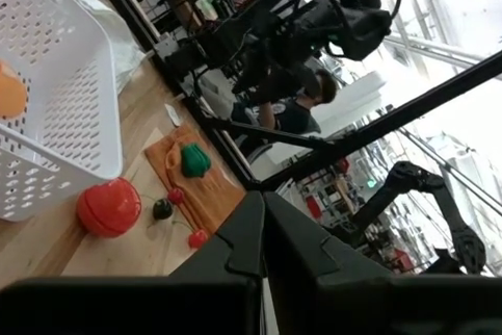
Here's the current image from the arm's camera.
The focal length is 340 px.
the tupperware near column 6, row 138 offset from fingertips: Left: 131 millimeters / up: 2 millimeters / forward: 69 millimeters.
